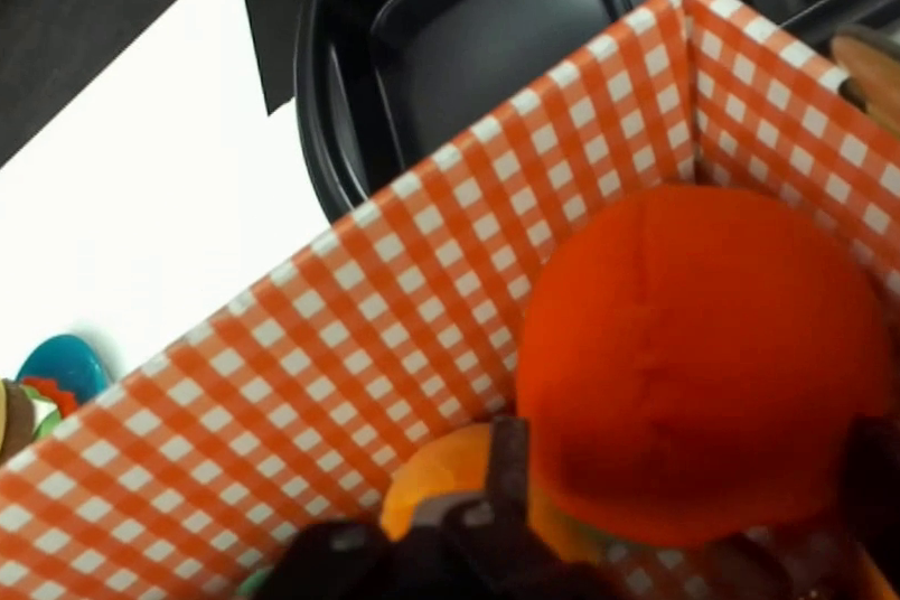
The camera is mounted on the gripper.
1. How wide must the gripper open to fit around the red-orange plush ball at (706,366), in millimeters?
About 77 mm
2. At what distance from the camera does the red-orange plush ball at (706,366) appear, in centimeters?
About 16.1 cm
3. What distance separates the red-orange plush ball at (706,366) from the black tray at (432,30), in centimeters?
About 23.4 cm
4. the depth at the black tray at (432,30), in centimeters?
About 33.7 cm
